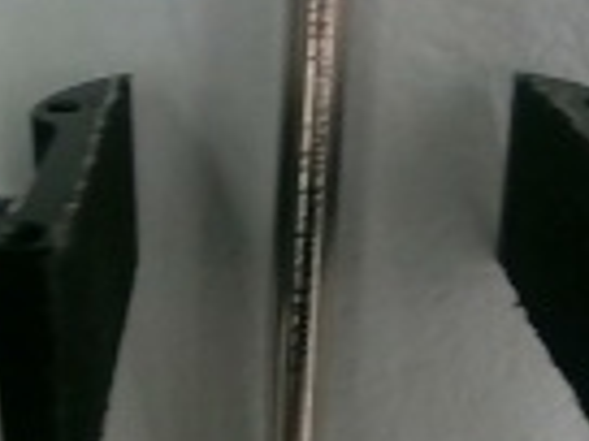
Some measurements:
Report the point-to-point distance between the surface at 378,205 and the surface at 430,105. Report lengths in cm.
1.3 centimetres
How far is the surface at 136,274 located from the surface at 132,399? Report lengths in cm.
1.5 centimetres
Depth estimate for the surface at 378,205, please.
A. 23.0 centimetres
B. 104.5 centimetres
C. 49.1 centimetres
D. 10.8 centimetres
D
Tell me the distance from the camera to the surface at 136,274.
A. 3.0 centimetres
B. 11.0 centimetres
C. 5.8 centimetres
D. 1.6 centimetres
B
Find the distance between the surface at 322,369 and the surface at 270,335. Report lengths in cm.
0.7 centimetres
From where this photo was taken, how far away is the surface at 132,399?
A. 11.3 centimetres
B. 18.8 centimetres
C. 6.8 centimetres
A
